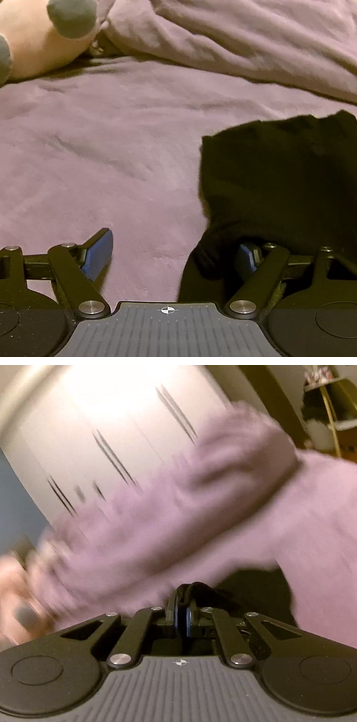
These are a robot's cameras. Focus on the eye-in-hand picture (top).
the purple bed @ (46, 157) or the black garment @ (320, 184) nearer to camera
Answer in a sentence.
Between the purple bed @ (46, 157) and the black garment @ (320, 184), the one closer to the camera is the black garment.
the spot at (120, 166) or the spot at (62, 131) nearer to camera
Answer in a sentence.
Between the spot at (120, 166) and the spot at (62, 131), the one closer to the camera is the spot at (120, 166).
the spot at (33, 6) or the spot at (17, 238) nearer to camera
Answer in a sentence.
Between the spot at (33, 6) and the spot at (17, 238), the one closer to the camera is the spot at (17, 238).
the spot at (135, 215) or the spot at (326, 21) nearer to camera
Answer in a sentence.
Between the spot at (135, 215) and the spot at (326, 21), the one closer to the camera is the spot at (135, 215).
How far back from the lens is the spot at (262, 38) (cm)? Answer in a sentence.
The spot at (262, 38) is at a depth of 36.8 cm.
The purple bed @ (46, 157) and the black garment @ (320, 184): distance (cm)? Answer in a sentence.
As the crow flies, the purple bed @ (46, 157) to the black garment @ (320, 184) is 26.9 cm.
